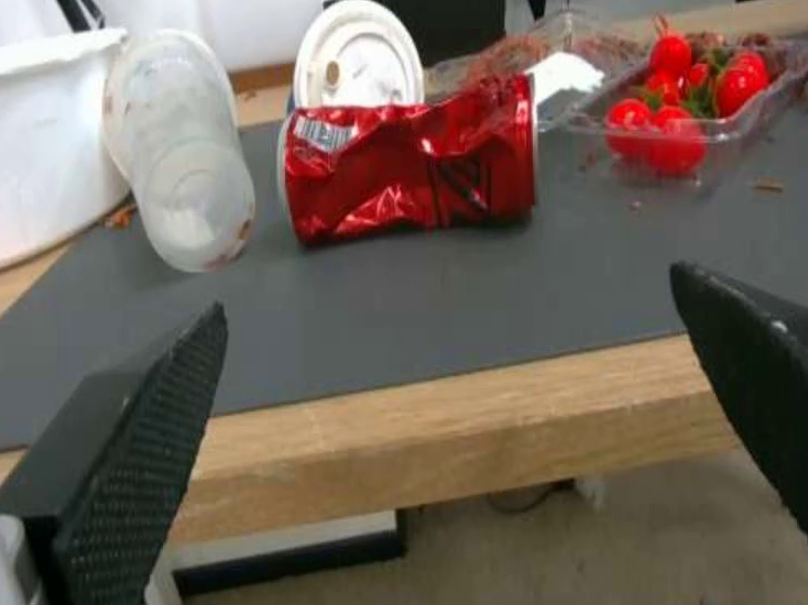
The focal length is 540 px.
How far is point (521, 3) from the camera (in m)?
2.368
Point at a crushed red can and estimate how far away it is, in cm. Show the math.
Pixel: (362, 169)
Opposite edges: (278, 175), (535, 145)
Size in pixels = sqrt((535 - 278)^2 + (175 - 145)^2) = 259 px
True size ≈ 12.9 cm
Depth = focal length * true size / size in pixels = 540 * 12.9 / 259 = 26.9 cm
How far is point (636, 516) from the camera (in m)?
1.096
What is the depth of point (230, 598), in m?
1.091
